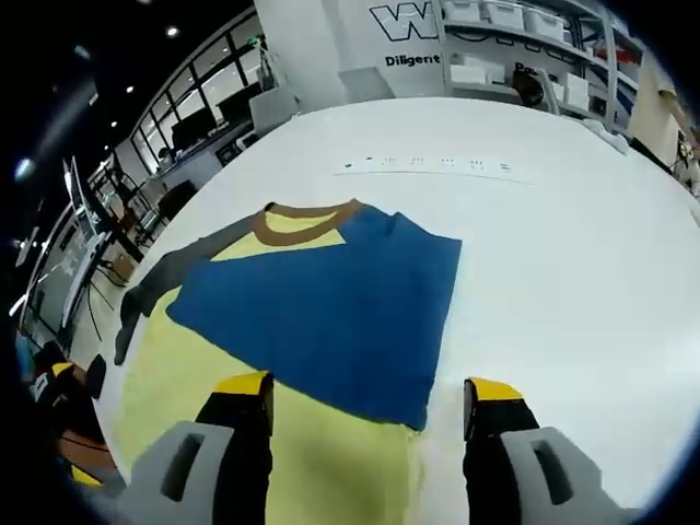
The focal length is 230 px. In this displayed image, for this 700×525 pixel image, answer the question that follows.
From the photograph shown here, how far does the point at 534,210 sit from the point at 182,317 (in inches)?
16.20

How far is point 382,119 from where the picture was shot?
47.3 cm

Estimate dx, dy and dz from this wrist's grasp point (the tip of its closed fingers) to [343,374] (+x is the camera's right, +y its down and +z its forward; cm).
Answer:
(-2.4, 0.8, 0.8)

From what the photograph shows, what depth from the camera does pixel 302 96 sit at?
1737 millimetres

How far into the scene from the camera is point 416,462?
95mm

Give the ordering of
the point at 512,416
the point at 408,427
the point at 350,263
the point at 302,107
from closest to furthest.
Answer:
the point at 512,416 < the point at 408,427 < the point at 350,263 < the point at 302,107

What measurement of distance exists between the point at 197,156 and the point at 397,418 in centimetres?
228.6

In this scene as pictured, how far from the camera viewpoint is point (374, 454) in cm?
10.3

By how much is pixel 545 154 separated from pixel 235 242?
50.7 cm

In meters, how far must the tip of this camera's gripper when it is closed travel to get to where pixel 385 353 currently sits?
0.01

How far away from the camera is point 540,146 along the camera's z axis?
0.947 feet

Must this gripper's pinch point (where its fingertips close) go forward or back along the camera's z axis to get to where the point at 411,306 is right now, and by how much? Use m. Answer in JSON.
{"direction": "forward", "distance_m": 0.028}

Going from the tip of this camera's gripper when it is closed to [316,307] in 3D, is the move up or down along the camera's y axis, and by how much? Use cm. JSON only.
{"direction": "up", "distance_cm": 3.0}

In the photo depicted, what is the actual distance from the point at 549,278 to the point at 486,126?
1.322ft

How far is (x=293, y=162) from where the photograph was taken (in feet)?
1.31

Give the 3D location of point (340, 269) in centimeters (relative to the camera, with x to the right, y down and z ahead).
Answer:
(-1.9, -0.4, 19.0)

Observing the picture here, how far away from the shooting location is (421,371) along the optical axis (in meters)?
0.13

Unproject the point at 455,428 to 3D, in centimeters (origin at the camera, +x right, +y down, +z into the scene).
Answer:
(5.4, 8.9, 10.4)

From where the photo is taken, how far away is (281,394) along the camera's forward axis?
136mm

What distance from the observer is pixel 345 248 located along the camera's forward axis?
20.4cm

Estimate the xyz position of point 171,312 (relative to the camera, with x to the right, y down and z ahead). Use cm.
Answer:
(-23.8, 4.7, 20.9)

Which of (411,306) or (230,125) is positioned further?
(230,125)

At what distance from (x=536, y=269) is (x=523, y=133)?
1.278 ft

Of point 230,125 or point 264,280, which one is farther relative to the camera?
point 230,125

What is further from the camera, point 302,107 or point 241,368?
point 302,107

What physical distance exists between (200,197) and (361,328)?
0.56m

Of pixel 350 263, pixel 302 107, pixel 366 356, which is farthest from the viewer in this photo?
pixel 302 107
